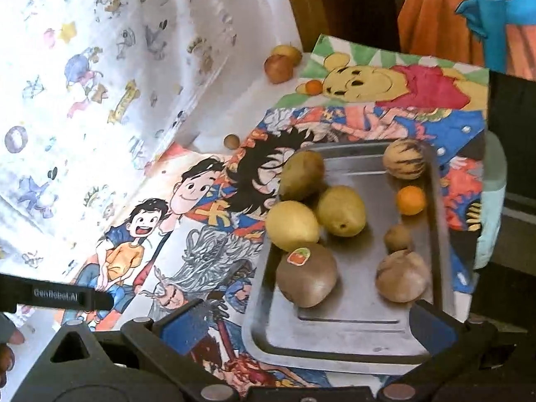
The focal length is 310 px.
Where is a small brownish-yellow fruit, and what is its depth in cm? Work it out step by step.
Location: (403, 160)
Opposite edges: (404, 138), (404, 179)
Size in the image = 179 − 138 = 41 px
Physical size ≈ 4.8 cm
Depth = focal length × physical size / size in the image = 310 × 4.8 / 41 = 36.3 cm
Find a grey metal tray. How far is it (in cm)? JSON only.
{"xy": [355, 332], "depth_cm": 28.4}
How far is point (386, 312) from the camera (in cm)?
28.8
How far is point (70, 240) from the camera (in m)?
0.352
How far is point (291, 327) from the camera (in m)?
0.302
